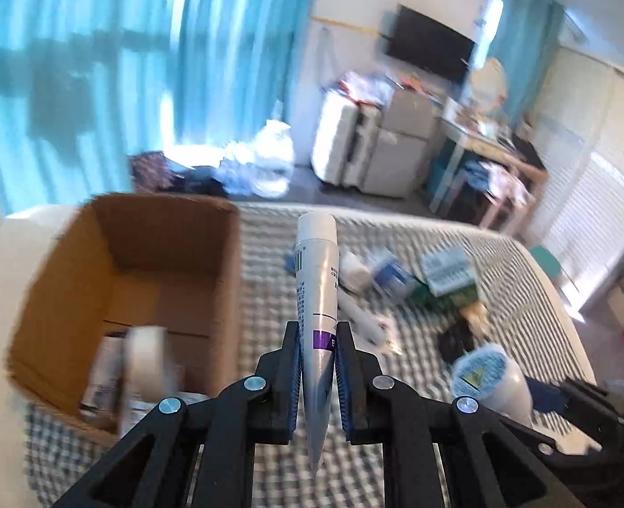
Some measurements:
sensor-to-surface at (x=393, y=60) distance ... 1.60 meters.
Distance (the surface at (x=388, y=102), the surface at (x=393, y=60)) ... 0.49 meters.
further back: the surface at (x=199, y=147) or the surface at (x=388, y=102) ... The surface at (x=199, y=147).
